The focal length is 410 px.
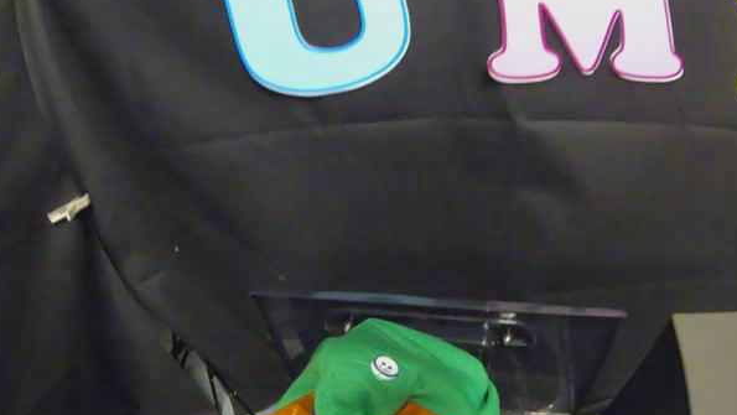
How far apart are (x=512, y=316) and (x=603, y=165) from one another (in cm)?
44.1

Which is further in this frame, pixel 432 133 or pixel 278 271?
pixel 278 271

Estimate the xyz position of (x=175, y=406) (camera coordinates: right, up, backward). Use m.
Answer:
(-0.672, -0.781, -1.130)

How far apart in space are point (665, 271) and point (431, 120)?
0.614m

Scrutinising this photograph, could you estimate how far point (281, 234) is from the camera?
31.51 inches

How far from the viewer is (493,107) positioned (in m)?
0.602

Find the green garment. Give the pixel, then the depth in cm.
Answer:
(379, 389), 12.2 cm

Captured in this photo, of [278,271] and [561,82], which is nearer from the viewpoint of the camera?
[561,82]

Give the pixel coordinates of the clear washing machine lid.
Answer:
[546,332]

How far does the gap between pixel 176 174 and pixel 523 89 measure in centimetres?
66.9

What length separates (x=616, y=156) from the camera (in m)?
0.598

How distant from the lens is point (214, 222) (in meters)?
0.812

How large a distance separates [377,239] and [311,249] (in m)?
0.140

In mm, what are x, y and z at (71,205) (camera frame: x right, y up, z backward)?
(-673, 22, -746)

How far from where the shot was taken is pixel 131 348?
96.0 centimetres

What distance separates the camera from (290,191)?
2.432 feet

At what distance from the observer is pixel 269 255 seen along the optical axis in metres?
0.837

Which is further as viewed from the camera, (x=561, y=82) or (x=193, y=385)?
(x=193, y=385)

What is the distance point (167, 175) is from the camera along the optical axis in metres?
0.766
